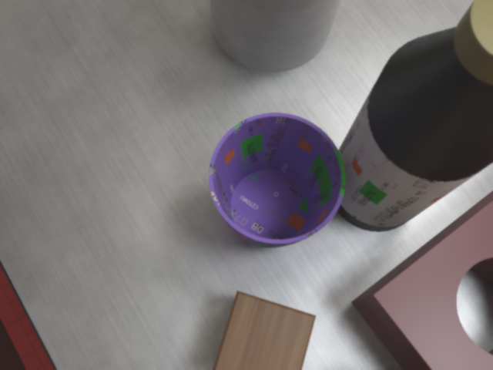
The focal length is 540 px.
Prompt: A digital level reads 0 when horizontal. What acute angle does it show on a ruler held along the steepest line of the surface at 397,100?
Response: 65°

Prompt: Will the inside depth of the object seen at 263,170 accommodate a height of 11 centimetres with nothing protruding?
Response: no

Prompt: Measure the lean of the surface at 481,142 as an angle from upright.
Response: 25°

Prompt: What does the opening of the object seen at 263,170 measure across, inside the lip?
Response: 6 centimetres

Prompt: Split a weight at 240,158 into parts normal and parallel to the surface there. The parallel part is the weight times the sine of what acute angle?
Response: 82°

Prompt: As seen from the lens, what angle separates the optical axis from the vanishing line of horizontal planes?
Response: 74°

